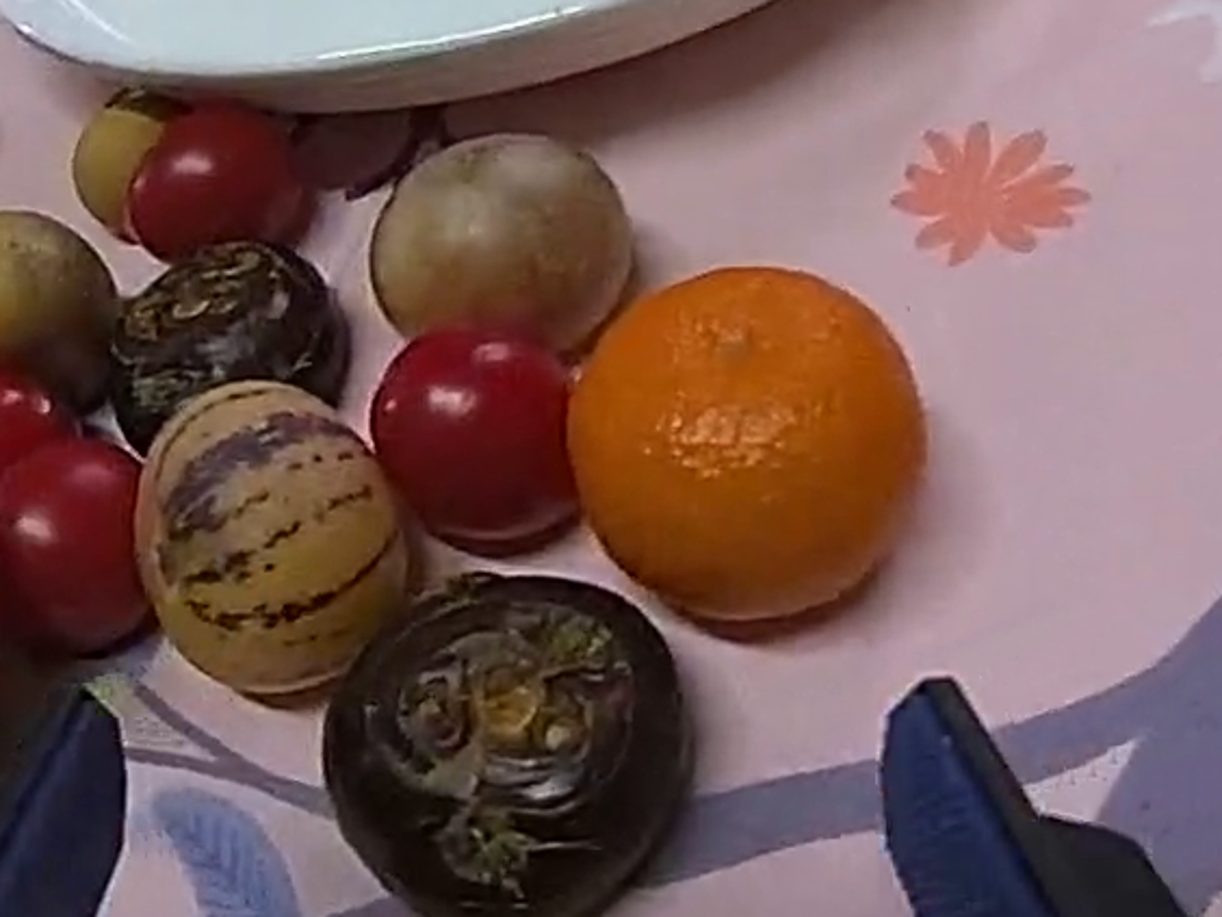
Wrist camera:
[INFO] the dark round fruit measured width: 4.6 cm.
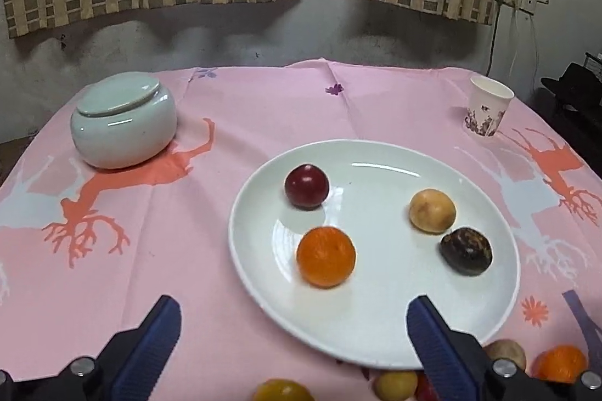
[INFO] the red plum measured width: 4.2 cm.
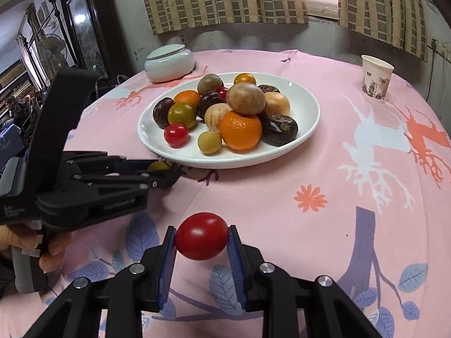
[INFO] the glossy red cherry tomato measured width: 3.0 cm.
